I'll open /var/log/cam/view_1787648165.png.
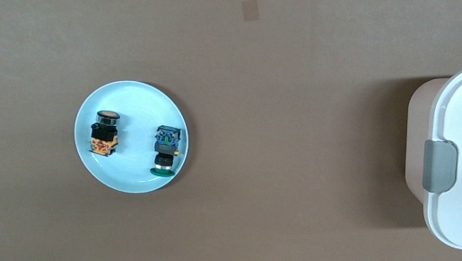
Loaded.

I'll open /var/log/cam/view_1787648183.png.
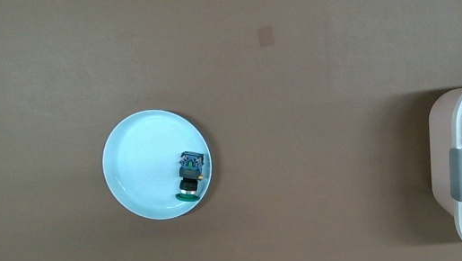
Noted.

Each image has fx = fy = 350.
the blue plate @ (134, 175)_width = 19 cm
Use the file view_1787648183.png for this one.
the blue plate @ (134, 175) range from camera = 60 cm
